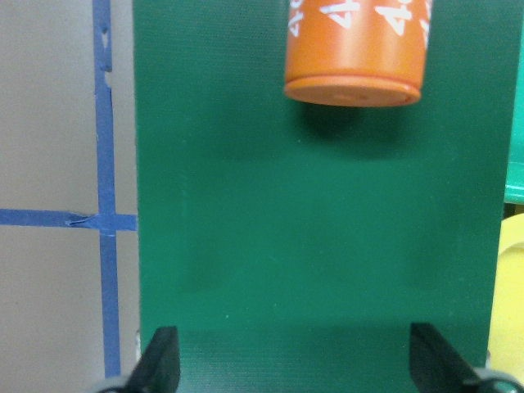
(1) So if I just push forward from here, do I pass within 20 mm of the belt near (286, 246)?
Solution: no
